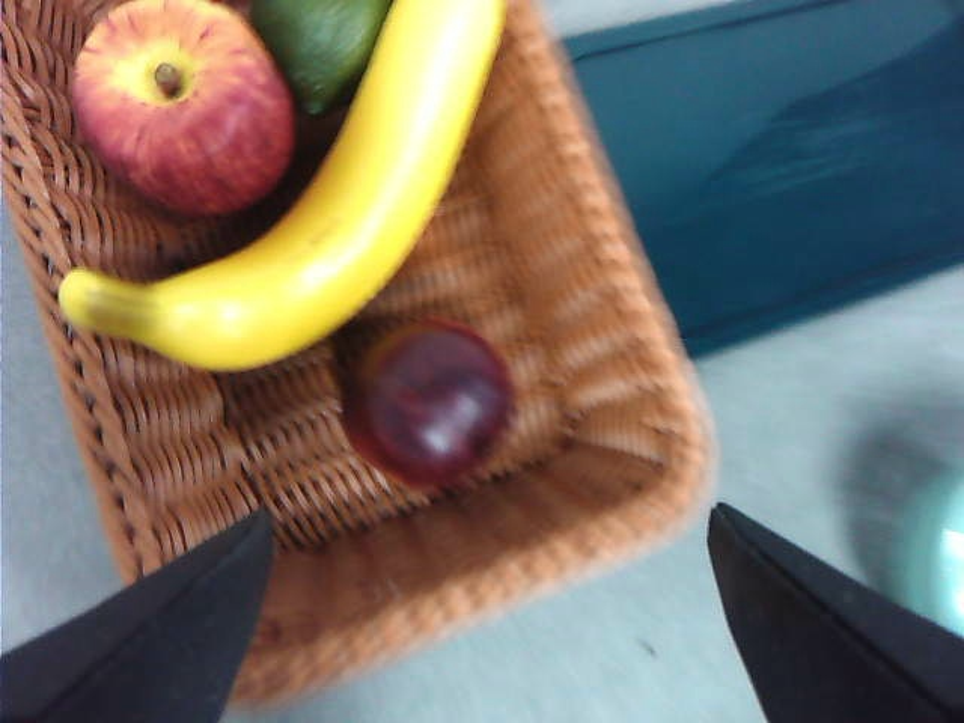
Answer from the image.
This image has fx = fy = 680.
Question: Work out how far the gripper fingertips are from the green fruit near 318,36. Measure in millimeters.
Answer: 205 mm

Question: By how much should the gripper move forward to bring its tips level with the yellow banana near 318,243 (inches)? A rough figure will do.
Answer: 5 in

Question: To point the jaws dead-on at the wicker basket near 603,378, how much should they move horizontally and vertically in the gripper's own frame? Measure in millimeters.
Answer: Right by 42 mm / down by 29 mm

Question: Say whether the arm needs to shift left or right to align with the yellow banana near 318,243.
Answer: Left

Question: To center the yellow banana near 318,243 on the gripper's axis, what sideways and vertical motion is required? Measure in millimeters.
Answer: Left by 63 mm / up by 26 mm

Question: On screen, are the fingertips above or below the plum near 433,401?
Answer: Below

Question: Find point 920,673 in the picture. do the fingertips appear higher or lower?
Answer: Higher

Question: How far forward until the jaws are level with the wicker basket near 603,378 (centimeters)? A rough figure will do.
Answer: 15 cm

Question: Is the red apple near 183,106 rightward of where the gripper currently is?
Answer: No

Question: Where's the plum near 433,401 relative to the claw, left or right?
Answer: Left

